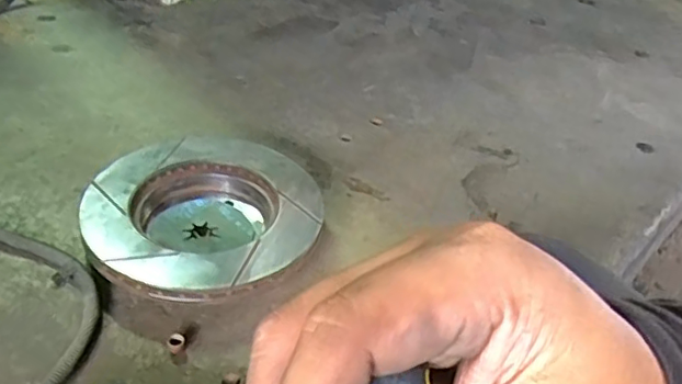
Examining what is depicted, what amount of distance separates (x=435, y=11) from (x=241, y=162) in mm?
733

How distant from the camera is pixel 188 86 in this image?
990 millimetres

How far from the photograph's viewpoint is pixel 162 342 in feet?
2.006

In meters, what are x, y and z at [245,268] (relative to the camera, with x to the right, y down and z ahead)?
(-0.094, 0.075, 0.634)

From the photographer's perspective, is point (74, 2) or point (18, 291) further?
point (74, 2)

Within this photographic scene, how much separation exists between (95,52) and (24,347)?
59.9 cm

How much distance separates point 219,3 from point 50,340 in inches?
32.49

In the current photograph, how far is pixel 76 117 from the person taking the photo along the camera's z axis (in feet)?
2.939

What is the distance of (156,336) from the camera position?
0.618 meters

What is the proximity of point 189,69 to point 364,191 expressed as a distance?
39.1 cm

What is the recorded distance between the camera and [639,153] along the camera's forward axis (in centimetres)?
96.9

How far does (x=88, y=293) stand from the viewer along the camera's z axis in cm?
63.7

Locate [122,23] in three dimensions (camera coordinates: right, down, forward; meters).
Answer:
(-0.390, -0.300, 1.153)

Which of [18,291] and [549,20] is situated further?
[549,20]

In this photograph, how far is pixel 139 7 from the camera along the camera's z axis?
1199 mm

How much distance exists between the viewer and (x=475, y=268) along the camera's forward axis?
14.0cm

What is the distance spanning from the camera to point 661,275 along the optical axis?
1.104 meters

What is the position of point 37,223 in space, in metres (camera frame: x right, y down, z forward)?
(-0.338, 0.035, 0.720)

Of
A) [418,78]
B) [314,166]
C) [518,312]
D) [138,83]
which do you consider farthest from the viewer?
[418,78]

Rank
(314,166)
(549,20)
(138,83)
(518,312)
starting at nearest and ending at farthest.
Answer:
(518,312) < (314,166) < (138,83) < (549,20)

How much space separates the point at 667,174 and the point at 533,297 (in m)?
0.895

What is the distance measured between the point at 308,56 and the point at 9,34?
49.3cm

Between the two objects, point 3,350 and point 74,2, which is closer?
point 3,350
